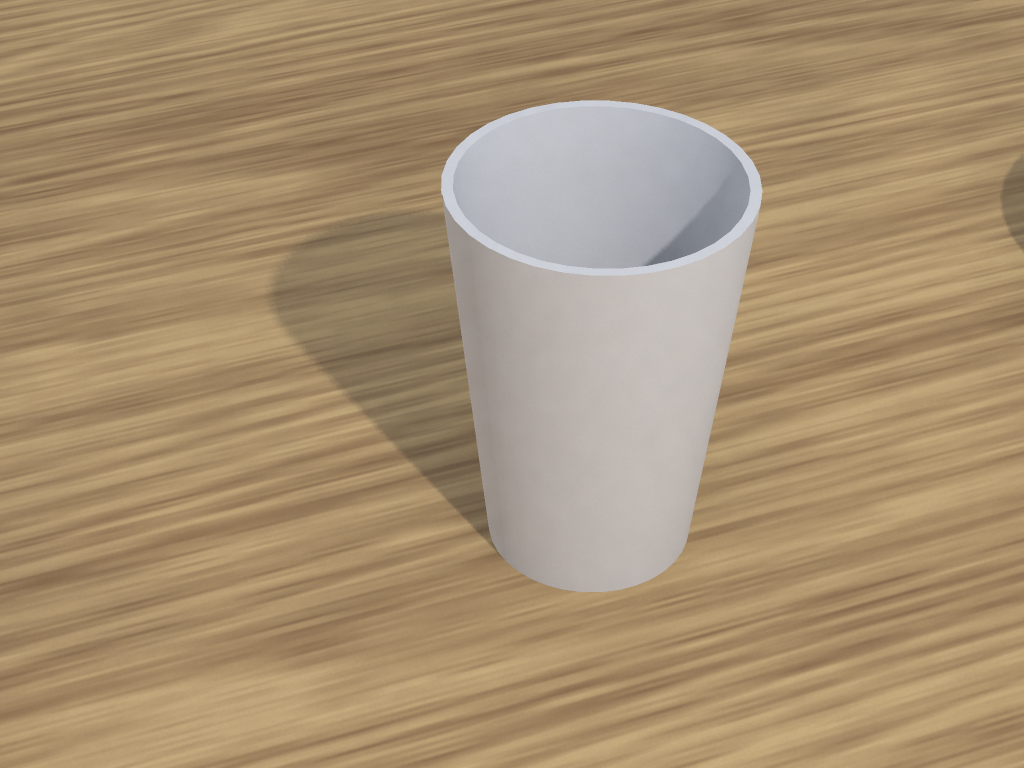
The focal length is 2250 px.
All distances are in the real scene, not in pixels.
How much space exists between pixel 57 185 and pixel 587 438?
27.9cm

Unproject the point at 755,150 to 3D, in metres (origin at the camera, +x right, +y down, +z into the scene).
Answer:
(0.086, -0.083, 0.796)

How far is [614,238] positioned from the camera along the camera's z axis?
0.62m

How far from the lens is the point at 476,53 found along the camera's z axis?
0.85 metres

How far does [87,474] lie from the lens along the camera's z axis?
2.147ft

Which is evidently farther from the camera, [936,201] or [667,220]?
[936,201]

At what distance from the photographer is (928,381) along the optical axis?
0.69 m

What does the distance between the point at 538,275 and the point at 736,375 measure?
0.549 ft

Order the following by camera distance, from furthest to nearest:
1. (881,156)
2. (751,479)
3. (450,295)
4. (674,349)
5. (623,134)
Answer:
(881,156) → (450,295) → (751,479) → (623,134) → (674,349)

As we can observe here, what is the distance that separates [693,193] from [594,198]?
2.9 centimetres

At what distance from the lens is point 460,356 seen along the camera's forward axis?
700 millimetres

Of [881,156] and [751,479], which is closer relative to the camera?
[751,479]

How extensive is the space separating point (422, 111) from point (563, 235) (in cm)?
21.2

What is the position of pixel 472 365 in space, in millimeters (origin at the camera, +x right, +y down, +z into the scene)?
(-10, -5, 586)

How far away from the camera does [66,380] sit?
68.9cm

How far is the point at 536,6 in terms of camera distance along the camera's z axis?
878mm

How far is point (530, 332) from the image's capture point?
55.5 cm
